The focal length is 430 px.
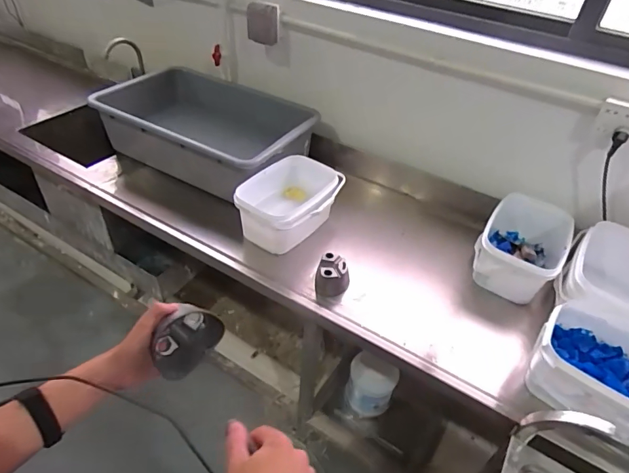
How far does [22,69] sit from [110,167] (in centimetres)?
110.0

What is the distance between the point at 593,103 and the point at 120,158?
4.733 feet

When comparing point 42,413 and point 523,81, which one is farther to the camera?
point 523,81

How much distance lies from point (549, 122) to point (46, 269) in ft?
7.643

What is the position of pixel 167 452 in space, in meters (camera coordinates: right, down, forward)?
(-0.523, 0.769, 1.524)

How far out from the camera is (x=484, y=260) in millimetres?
1086

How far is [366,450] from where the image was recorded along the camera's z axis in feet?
4.991

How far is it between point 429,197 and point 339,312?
0.548 metres

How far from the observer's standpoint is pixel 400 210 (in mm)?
1388

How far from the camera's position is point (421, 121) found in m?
1.600

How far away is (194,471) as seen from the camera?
4.864 feet

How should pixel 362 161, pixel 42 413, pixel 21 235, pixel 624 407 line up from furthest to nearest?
pixel 21 235 > pixel 362 161 > pixel 624 407 > pixel 42 413

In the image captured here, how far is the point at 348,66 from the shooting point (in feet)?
4.875

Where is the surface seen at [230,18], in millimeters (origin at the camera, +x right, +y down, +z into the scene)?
(-286, -741, 1445)

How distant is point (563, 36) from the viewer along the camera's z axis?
1.049m

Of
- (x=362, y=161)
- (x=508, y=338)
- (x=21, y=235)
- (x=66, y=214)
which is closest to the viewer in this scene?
(x=508, y=338)

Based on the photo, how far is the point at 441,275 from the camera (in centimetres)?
119.8

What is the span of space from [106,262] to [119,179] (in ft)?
1.697

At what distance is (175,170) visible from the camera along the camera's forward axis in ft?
4.667

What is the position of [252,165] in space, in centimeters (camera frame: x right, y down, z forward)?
(-17.0, -19.4, 116.9)

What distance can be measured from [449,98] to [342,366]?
103.7 centimetres

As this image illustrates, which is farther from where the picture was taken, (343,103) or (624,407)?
(343,103)

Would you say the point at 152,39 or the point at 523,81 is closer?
the point at 523,81
